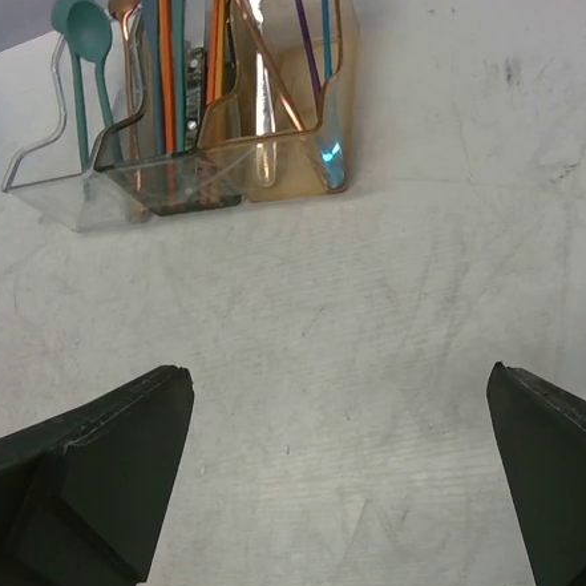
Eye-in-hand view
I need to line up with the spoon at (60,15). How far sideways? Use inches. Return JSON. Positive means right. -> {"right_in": -8.9}
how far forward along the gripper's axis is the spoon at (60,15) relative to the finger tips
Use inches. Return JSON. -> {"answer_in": 14.6}
